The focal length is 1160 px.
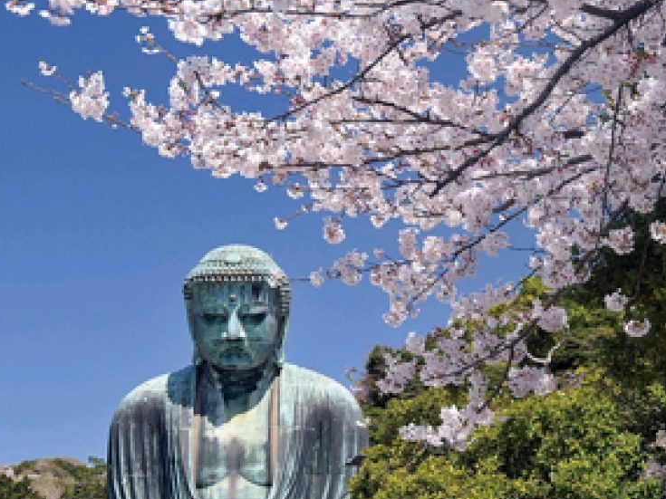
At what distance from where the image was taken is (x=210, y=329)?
12.8 meters

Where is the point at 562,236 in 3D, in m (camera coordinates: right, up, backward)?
(1.38, 0.08, -7.00)

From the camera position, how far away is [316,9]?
6139mm

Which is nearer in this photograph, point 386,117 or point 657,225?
point 657,225

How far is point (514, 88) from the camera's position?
7218mm

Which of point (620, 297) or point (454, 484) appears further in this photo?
point (454, 484)

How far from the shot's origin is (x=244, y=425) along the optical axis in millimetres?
12945

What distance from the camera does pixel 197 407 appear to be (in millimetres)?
13093

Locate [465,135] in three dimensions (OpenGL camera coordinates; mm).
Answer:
(802, 692, -7058)

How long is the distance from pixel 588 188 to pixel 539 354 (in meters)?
11.9

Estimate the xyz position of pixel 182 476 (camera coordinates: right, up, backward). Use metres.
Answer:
(-1.63, -2.47, -12.60)

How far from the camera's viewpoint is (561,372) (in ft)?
65.0

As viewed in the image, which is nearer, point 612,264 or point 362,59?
point 362,59

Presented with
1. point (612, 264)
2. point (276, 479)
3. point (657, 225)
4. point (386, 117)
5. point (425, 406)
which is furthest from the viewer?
point (425, 406)

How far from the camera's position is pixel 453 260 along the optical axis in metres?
7.29

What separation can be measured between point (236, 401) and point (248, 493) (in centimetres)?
105

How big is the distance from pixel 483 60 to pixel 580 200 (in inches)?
46.1

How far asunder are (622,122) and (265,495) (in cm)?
786

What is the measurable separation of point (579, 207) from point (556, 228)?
267mm

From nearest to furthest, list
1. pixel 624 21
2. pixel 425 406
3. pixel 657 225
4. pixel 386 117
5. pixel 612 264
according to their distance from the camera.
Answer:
pixel 624 21 < pixel 657 225 < pixel 386 117 < pixel 612 264 < pixel 425 406

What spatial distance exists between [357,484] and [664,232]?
715cm

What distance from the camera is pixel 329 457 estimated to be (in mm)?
12944

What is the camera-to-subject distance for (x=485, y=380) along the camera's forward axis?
7.48 metres
